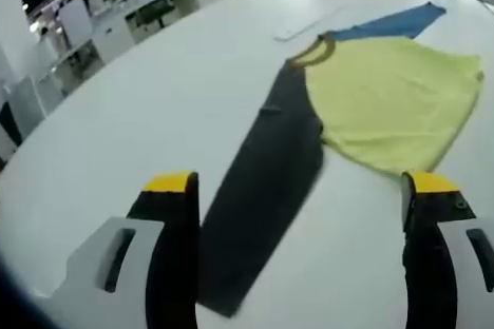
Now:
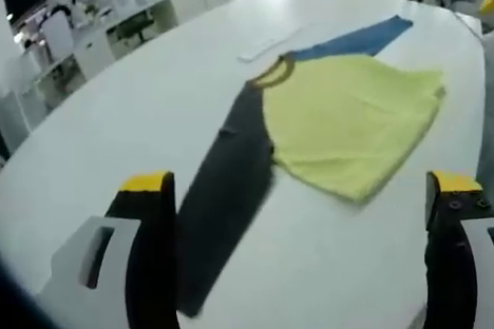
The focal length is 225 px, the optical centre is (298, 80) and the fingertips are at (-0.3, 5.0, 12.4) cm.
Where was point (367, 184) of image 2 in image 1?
[422, 163]
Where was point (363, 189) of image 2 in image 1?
[419, 168]
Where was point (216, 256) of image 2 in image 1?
[262, 244]
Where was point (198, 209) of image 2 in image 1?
[239, 193]
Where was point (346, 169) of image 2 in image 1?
[400, 148]
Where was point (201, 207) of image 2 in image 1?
[241, 191]
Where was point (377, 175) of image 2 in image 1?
[432, 154]
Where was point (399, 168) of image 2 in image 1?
[449, 147]
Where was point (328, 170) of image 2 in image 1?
[382, 149]
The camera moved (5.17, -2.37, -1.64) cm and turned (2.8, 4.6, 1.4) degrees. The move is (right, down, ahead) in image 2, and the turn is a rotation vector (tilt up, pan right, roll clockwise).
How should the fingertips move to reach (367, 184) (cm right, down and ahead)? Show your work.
Same point in image 1: (422, 163)
Lens distortion: too large to triangulate
Estimated depth ~ 27.3 cm
Right of the camera ~ 9.3 cm
Down from the camera ~ 14.2 cm
Offset = (right, down, depth) - fingertips = (9.3, 14.2, 27.3) - (-0.3, 5.0, 12.4) = (9.6, 9.2, 14.9) cm
If I closed now, would that point be between the fingertips? no
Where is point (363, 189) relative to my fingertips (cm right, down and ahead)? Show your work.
Same point in image 1: (419, 168)
Lens distortion: too large to triangulate
Estimated depth ~ 26.6 cm
Right of the camera ~ 8.7 cm
Down from the camera ~ 14.5 cm
Offset = (right, down, depth) - fingertips = (8.7, 14.5, 26.6) - (-0.3, 5.0, 12.4) = (9.0, 9.5, 14.2) cm
If I closed now, would that point be between the fingertips? no
